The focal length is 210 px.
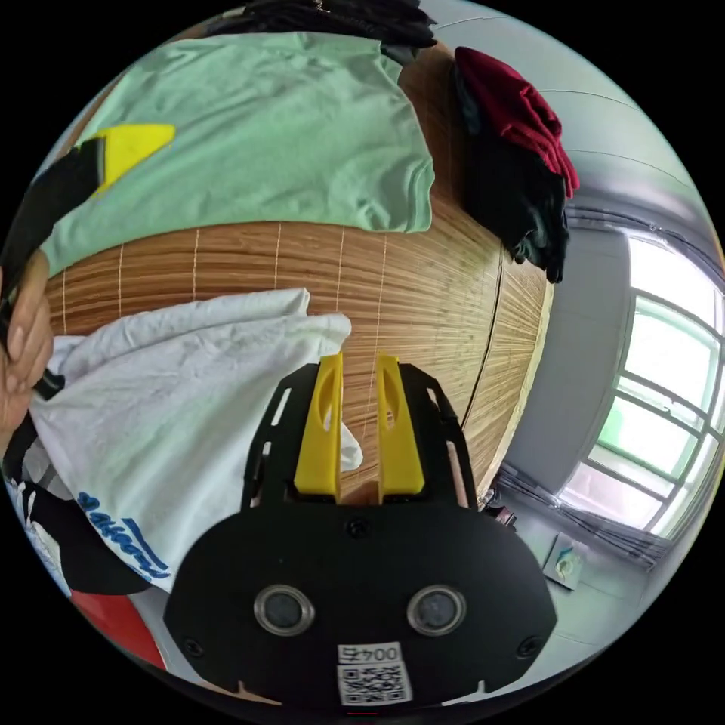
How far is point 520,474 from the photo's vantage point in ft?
5.888

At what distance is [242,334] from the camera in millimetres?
169

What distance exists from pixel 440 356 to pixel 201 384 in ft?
1.228

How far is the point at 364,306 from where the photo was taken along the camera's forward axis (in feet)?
0.841

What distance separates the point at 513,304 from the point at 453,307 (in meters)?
0.366

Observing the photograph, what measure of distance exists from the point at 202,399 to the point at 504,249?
677 mm

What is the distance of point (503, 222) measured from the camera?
260 millimetres

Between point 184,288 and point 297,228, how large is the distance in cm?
12.3

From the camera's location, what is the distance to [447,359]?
39.8 cm

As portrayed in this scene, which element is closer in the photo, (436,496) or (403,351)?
(436,496)

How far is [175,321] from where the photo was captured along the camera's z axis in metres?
0.125

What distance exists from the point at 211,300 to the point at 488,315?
1.765ft

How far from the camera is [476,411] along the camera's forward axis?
59.6 centimetres

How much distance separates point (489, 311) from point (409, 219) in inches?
13.90

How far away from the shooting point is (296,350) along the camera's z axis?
0.210 metres

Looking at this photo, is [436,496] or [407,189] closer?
[436,496]

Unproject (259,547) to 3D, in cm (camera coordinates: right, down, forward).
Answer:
(-2.5, 4.6, 3.8)

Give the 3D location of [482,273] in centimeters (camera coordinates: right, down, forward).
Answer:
(27.2, -20.2, 38.8)

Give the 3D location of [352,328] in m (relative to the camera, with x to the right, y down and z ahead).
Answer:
(-0.007, -0.047, 0.257)

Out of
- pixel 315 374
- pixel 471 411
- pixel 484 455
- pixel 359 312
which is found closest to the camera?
pixel 315 374

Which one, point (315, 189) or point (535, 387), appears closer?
point (315, 189)

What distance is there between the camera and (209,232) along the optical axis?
139 mm

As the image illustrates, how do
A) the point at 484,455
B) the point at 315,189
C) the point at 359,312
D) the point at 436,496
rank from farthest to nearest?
1. the point at 484,455
2. the point at 359,312
3. the point at 315,189
4. the point at 436,496
